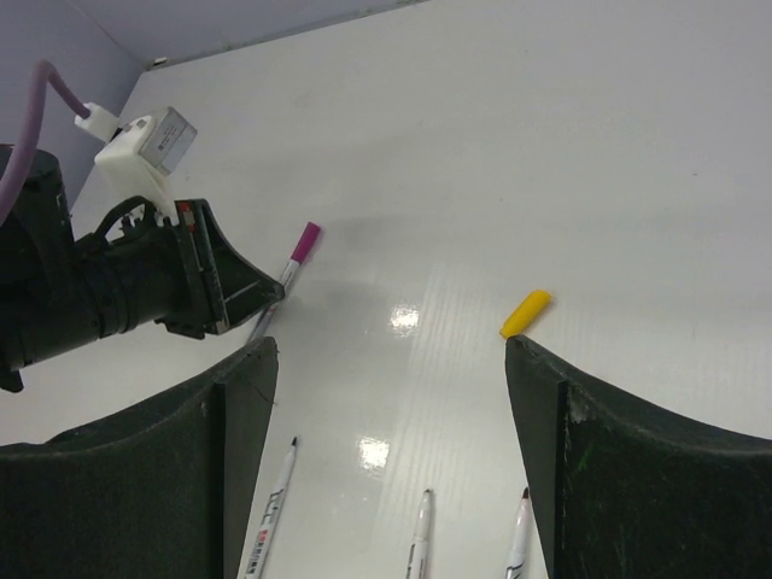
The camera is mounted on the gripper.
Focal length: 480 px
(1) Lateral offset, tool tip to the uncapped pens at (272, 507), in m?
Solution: Left by 0.089 metres.
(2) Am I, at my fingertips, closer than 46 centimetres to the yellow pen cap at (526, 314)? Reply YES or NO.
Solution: YES.
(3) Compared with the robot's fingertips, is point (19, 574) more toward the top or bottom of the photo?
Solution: Bottom.
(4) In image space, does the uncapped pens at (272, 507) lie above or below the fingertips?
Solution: Below.
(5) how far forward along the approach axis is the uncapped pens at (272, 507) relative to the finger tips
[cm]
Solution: ~1.6 centimetres.
